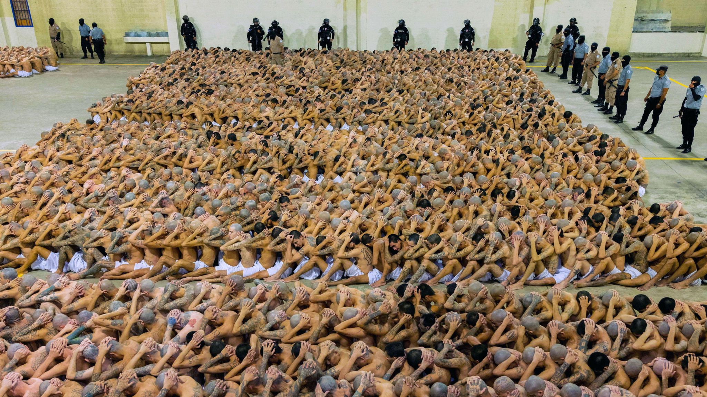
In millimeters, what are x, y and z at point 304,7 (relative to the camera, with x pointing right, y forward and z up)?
(-2194, 23219, 8668)

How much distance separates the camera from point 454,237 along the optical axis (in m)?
6.93

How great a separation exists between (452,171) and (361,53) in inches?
435

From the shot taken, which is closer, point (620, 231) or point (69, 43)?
point (620, 231)

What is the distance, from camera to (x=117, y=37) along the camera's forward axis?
25109mm

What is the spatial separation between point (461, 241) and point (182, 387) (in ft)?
12.9

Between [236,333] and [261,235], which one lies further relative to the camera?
[261,235]

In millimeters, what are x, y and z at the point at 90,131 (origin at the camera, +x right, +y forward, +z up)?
(-5699, 11141, 1461)

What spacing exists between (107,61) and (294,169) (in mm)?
18243

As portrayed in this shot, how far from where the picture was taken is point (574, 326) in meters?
5.24

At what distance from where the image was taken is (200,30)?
2369cm

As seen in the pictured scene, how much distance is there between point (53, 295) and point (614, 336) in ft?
19.5

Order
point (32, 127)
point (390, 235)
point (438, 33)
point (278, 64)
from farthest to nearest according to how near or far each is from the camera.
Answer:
1. point (438, 33)
2. point (278, 64)
3. point (32, 127)
4. point (390, 235)

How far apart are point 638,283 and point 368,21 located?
19.0 meters

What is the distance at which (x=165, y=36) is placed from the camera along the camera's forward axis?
24.7 m

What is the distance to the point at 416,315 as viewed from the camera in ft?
18.1

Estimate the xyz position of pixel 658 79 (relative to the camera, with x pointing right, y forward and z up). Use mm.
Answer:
(7383, 12438, 2886)

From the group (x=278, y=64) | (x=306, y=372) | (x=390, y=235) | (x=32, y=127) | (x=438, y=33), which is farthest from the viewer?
(x=438, y=33)

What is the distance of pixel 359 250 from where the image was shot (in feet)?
22.8

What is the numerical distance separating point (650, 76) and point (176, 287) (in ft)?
66.8

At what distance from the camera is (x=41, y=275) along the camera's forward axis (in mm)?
7363

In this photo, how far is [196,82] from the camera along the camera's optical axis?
14.8 metres

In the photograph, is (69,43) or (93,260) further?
(69,43)
